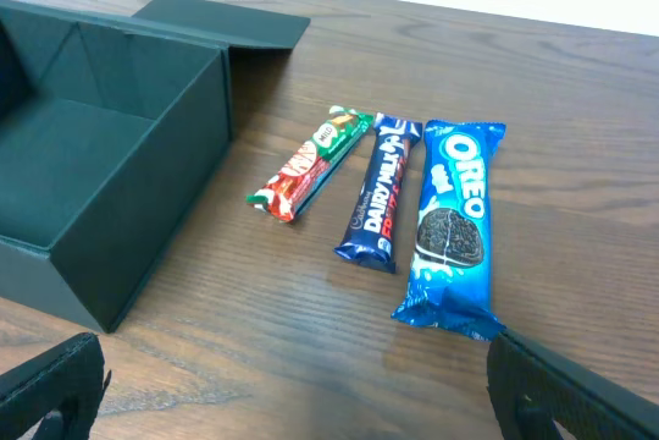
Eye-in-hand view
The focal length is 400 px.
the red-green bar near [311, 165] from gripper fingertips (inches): 7.8
